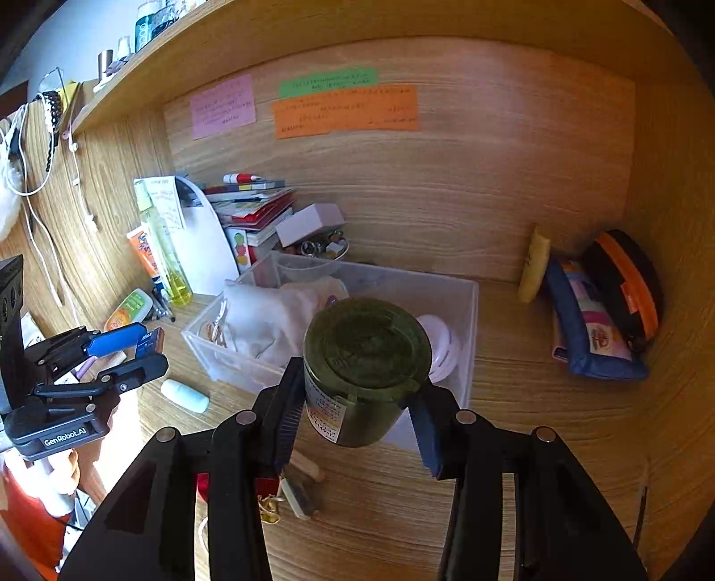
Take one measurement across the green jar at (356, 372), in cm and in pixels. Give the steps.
Real size: about 4.3 cm
Opposite edges: (304, 372), (428, 372)
Apparent size = 428 - 304 = 124 px
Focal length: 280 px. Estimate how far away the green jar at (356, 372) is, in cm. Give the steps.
Depth = focal length * real size / apparent size = 280 * 4.3 / 124 = 9.7 cm
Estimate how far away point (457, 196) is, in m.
0.333
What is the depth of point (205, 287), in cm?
40.8
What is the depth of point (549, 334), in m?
0.283
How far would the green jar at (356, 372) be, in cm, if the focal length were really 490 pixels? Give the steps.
Depth = focal length * real size / apparent size = 490 * 4.3 / 124 = 17.0 cm
